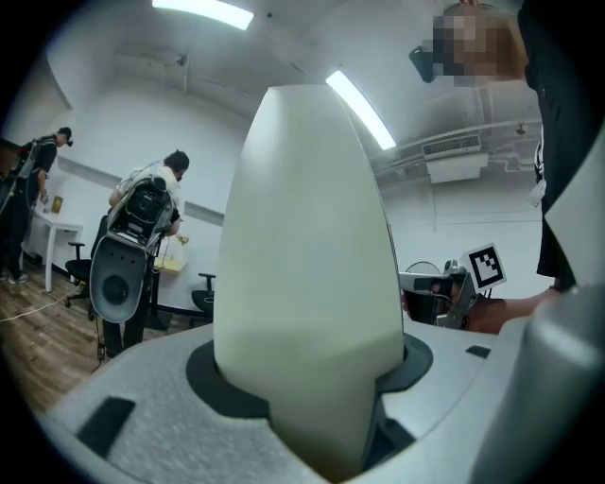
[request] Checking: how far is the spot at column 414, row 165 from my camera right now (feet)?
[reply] I'd estimate 6 feet.
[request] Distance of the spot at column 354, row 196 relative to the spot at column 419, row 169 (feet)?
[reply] approx 11 feet
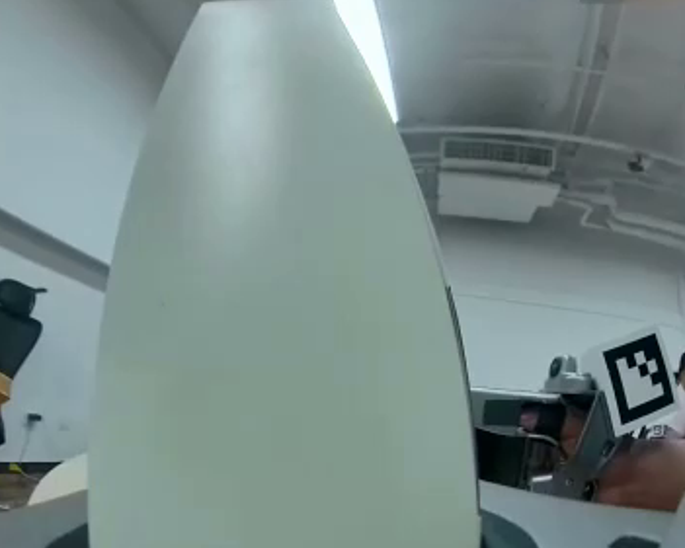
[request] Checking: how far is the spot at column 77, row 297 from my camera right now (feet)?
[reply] I'd estimate 4 feet.
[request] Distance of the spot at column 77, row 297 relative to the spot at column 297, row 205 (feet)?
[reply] approx 7 feet
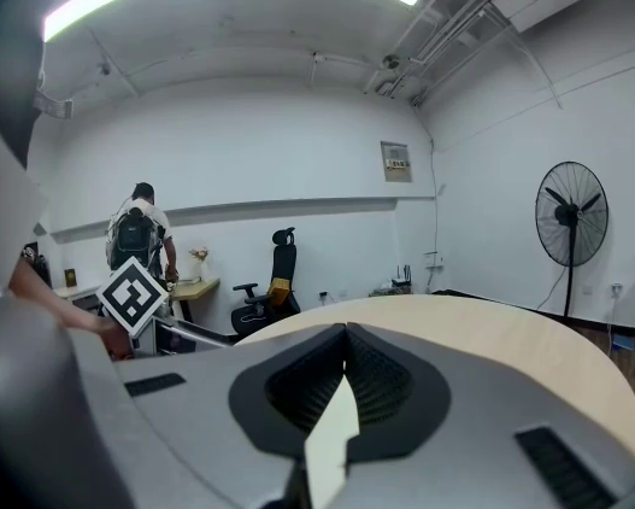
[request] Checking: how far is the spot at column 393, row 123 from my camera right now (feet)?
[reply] I'd estimate 6 feet.
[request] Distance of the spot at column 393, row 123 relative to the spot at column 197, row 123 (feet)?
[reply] approx 8 feet
